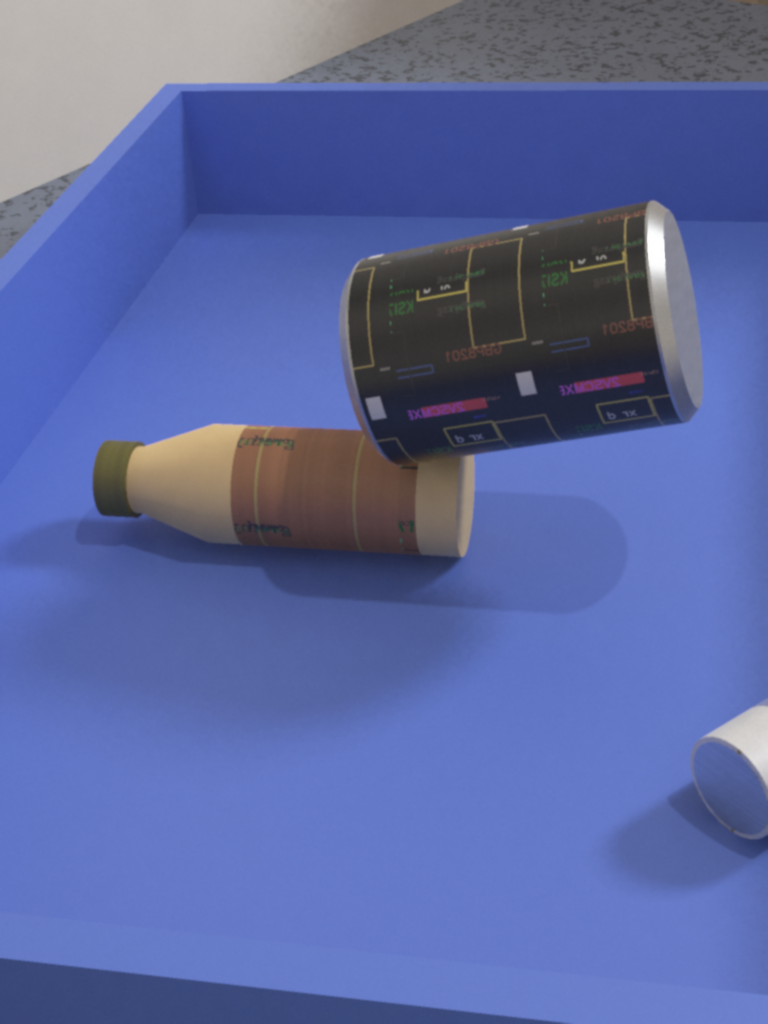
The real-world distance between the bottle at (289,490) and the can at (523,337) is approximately 4.7 inches.
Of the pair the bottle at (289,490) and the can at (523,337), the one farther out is the bottle.
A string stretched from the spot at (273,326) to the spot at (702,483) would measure 9.6 inches.
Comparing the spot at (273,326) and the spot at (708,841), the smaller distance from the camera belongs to the spot at (708,841).
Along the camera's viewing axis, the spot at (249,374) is 28.2 inches out.
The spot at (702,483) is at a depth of 24.2 inches.
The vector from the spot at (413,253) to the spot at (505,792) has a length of 7.2 inches.
